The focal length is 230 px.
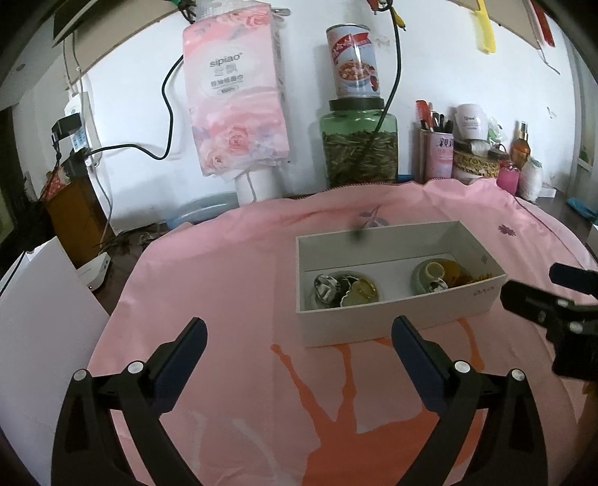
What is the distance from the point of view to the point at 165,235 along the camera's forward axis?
0.31 metres

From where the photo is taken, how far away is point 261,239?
0.30 metres

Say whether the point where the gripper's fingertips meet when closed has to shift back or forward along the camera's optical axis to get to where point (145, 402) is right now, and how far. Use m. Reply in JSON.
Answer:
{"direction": "back", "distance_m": 0.085}

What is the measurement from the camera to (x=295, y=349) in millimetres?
177

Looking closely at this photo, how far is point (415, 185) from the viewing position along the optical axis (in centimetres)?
33.6

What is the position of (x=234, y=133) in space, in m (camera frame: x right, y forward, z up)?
(-0.086, 0.264, 0.158)

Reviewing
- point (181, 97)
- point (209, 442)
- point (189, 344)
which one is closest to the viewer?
point (189, 344)

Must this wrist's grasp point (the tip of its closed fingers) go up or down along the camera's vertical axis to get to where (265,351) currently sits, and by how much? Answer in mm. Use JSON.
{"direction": "down", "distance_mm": 47}

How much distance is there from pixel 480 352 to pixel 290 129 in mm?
407

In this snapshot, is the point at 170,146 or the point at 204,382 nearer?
the point at 204,382

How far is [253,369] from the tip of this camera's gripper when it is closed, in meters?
0.08

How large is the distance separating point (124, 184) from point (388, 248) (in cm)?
54.1

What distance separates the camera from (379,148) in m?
0.29

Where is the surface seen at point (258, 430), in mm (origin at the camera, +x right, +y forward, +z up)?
(-29, 124, -123)

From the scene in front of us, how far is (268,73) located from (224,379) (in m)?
0.34

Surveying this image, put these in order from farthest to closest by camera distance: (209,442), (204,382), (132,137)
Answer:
(132,137)
(204,382)
(209,442)

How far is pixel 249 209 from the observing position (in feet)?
1.04

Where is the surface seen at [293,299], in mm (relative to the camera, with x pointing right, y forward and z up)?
(-6, 219, -44)

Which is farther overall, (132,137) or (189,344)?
(132,137)

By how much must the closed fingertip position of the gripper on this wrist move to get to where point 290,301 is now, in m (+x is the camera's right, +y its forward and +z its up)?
(-0.009, 0.087, -0.011)

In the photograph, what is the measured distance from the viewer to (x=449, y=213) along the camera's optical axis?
30.0 centimetres

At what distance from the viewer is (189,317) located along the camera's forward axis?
21.5 centimetres

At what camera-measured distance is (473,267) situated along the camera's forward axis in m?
0.19

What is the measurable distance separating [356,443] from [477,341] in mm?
131

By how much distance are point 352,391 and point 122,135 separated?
56.0cm

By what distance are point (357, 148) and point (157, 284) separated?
33.0 cm

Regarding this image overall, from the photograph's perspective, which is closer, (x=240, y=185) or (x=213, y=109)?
(x=213, y=109)
